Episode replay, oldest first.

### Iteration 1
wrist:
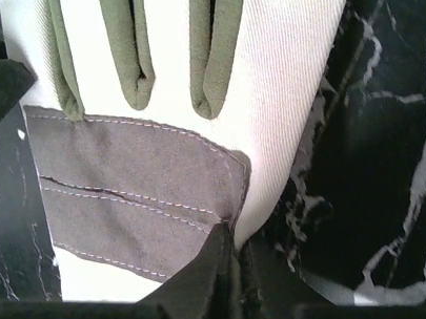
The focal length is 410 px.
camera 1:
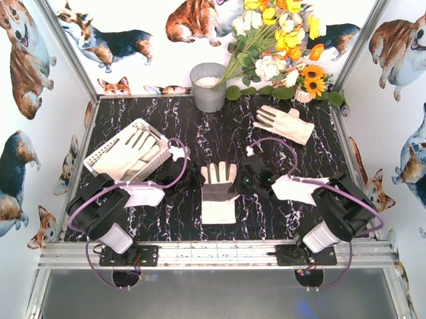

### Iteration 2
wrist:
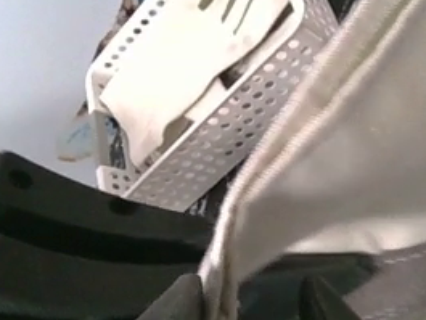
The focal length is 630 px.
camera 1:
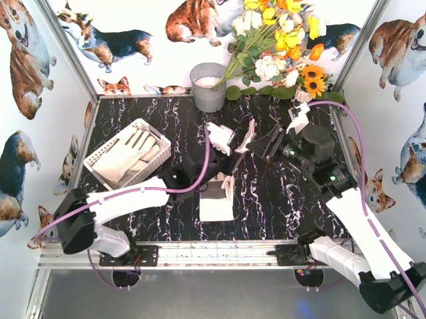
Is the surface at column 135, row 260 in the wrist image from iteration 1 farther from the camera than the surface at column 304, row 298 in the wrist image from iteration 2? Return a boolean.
True
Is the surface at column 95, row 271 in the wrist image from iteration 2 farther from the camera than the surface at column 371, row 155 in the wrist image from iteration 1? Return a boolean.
True
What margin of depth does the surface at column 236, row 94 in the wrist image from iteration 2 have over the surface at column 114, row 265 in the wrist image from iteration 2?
35.7 centimeters
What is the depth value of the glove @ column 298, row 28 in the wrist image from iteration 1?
10.6 centimeters
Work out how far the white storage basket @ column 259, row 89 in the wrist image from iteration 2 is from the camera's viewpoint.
55.0 centimeters
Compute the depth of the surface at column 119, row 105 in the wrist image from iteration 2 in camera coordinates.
72.5 centimeters
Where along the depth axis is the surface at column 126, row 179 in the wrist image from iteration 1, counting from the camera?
16.7 centimeters
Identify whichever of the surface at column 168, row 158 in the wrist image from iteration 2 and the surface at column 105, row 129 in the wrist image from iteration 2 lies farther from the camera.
The surface at column 105, row 129 in the wrist image from iteration 2
